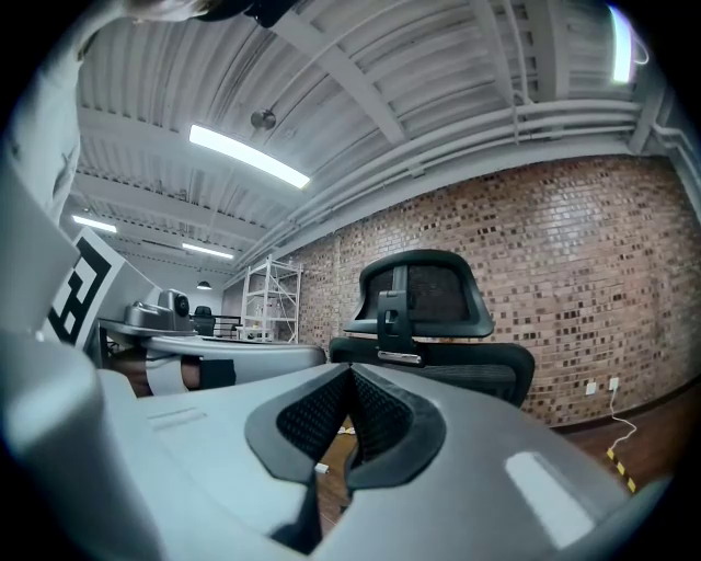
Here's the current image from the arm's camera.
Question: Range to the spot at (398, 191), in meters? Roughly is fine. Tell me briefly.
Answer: In this image, the depth of the spot at (398, 191) is roughly 1.80 m.

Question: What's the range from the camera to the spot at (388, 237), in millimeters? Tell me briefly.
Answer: The camera is separated from the spot at (388, 237) by 1810 mm.

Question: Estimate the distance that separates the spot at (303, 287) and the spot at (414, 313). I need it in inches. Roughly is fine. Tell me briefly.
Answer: distance from the spot at (303, 287) to the spot at (414, 313) is roughly 101 in

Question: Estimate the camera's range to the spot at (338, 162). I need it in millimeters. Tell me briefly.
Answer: From where the picture was taken, the spot at (338, 162) is about 1823 mm away.

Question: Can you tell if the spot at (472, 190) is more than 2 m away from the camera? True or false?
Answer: False

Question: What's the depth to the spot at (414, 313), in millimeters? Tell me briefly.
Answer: The spot at (414, 313) is at a depth of 320 mm.

